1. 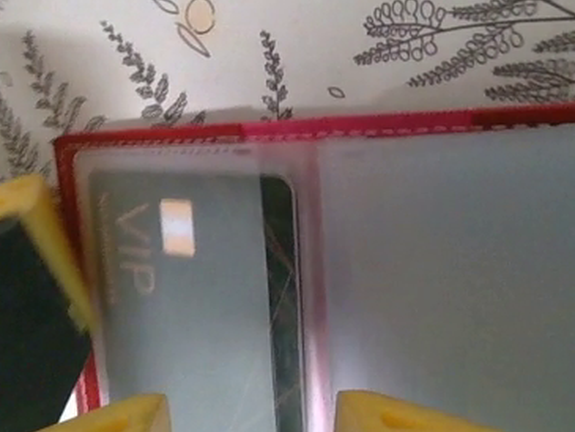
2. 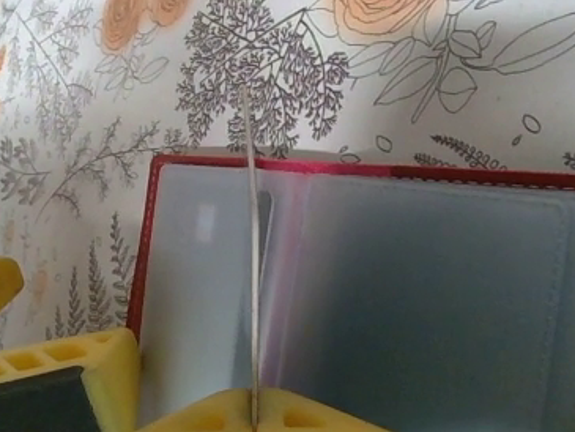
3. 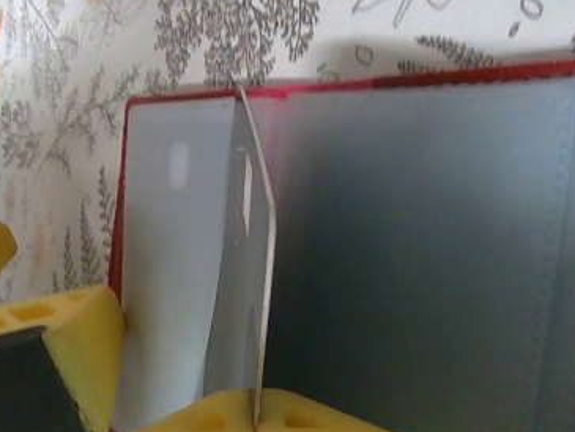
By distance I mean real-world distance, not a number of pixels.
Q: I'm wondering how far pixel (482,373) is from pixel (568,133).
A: Around 35mm, point to point.
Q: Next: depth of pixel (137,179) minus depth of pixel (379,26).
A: Roughly 54mm farther from the camera.
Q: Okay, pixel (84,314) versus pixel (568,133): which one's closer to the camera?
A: It's pixel (568,133).
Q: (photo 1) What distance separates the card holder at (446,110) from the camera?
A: 97mm or so.
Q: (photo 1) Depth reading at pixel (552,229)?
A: Pixel (552,229) sits about 90mm away.
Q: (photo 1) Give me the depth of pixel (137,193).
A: Looks like 132mm.
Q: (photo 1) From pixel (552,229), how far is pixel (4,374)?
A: Looks like 98mm.
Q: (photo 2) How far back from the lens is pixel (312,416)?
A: Around 82mm.
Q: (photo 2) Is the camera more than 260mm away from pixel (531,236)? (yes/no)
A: no
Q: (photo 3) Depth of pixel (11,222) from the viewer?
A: It's about 304mm away.
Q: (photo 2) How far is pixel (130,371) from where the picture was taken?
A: The camera is 179mm from pixel (130,371).
